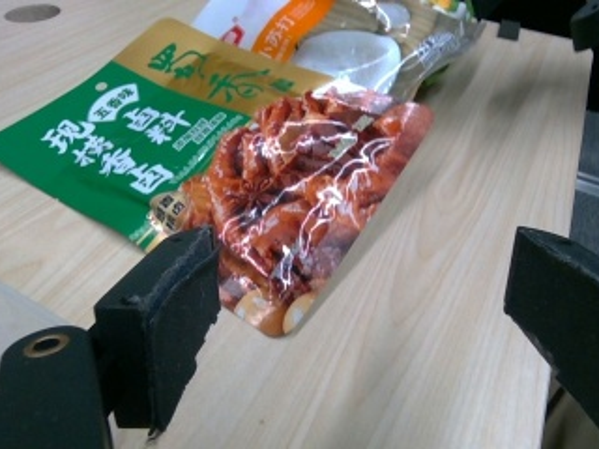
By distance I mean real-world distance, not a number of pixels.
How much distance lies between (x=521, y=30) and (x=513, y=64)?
3.35 inches

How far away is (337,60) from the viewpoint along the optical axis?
0.920 ft

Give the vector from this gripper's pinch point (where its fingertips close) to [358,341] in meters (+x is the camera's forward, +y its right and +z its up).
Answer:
(0.068, 0.009, -0.045)

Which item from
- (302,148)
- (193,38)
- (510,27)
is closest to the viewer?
(302,148)

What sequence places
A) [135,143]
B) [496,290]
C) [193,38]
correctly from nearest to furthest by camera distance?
[496,290], [135,143], [193,38]

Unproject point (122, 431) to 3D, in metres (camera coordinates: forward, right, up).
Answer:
(0.151, -0.064, -0.075)

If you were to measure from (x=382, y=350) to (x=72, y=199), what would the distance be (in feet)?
0.626

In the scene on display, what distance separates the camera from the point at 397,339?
18.1 centimetres

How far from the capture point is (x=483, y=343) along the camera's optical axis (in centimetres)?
17.8

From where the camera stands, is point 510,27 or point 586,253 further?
point 510,27

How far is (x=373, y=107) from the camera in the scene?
0.249 m

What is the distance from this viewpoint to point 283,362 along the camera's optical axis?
17.5 centimetres

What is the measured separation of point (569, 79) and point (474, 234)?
230 millimetres

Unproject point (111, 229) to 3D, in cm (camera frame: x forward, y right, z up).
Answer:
(22.7, -10.1, -0.3)

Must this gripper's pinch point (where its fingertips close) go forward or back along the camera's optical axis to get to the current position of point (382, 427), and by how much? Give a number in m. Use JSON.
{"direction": "forward", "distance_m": 0.043}

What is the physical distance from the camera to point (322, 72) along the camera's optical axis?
10.97 inches

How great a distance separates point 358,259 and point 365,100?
0.347ft

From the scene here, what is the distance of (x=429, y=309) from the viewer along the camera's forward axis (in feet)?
0.626

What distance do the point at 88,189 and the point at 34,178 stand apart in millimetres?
39

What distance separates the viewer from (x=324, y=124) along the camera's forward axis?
9.56 inches

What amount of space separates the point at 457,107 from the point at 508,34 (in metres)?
0.165

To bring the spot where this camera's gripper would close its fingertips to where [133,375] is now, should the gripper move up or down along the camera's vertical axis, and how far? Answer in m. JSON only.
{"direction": "down", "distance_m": 0.018}

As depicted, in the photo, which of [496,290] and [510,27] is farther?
[510,27]

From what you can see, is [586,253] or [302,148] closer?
[586,253]

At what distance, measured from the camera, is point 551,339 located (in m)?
0.080

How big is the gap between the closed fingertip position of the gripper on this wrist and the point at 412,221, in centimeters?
12.6

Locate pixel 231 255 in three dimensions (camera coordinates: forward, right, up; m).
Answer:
(0.205, -0.034, -0.015)
